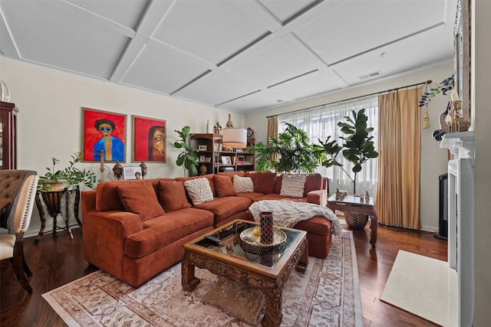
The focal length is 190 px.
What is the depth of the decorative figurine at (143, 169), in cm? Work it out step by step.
Edge pixels: (141, 160), (144, 178)
Real span ≈ 35.2 cm
Apparent span = √((144 − 141)² + (178 − 160)²) = 18 px
Depth = focal length × real span ÷ apparent span = 190 × 35.2 ÷ 18 = 371.6 cm
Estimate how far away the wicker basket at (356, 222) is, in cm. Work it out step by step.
Edge pixels: (344, 217), (368, 219)
Real span ≈ 38.7 cm
Apparent span = √((368 − 344)² + (219 − 217)²) = 24 px
Depth = focal length × real span ÷ apparent span = 190 × 38.7 ÷ 24 = 306.4 cm
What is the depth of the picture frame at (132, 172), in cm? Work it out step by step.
Edge pixels: (122, 173), (141, 173)
Real span ≈ 36.2 cm
Apparent span = 141 − 122 = 19 px
Depth = focal length × real span ÷ apparent span = 190 × 36.2 ÷ 19 = 362.0 cm
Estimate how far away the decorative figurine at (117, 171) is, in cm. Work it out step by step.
Edge pixels: (115, 162), (120, 178)
Real span ≈ 31.4 cm
Apparent span = √((120 − 115)² + (178 − 162)²) = 17 px
Depth = focal length × real span ÷ apparent span = 190 × 31.4 ÷ 17 = 350.9 cm
